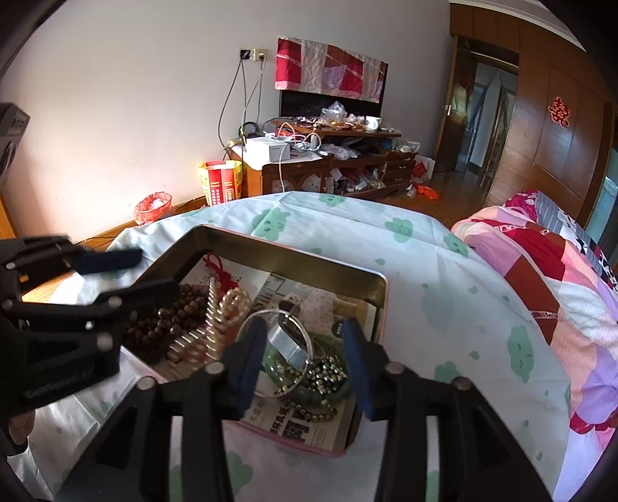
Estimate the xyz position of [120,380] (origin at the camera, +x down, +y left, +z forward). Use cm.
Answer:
(9.9, 15.1, 13.6)

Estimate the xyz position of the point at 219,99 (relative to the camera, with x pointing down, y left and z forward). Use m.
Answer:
(-0.954, 0.477, 1.082)

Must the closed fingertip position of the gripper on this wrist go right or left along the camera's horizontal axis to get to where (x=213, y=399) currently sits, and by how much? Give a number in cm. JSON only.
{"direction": "left", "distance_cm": 2.9}

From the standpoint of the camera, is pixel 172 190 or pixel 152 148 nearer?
pixel 152 148

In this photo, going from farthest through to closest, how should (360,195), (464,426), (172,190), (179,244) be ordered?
(360,195)
(172,190)
(179,244)
(464,426)

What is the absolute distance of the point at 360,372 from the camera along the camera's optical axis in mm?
78

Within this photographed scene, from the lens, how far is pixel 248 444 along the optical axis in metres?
0.123

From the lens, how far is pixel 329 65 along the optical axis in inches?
42.94

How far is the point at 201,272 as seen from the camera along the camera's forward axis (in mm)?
234

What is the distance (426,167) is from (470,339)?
2.694m

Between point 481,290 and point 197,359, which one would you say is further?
point 481,290

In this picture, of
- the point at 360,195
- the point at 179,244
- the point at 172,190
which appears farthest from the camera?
the point at 360,195

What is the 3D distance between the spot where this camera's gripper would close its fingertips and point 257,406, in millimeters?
74

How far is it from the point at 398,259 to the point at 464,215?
219.6cm

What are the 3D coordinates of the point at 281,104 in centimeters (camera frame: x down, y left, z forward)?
(-95.4, 12.1, 118.6)

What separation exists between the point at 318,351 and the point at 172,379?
0.388 ft

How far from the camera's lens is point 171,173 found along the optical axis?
1.216 metres

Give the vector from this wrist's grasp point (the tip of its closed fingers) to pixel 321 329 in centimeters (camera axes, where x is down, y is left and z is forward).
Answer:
(2.1, -1.7, 7.1)

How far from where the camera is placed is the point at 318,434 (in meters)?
0.128

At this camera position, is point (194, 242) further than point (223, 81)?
No

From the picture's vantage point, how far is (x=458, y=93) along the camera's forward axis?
6.425 ft

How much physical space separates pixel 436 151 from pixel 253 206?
10.041 feet

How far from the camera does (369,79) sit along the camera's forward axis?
128.6cm

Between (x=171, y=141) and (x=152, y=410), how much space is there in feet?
4.820

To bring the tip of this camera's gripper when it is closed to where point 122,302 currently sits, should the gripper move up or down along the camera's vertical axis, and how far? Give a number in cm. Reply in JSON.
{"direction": "up", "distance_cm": 1.9}

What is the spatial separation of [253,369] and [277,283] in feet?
0.501

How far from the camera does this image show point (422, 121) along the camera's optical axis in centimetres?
200.5
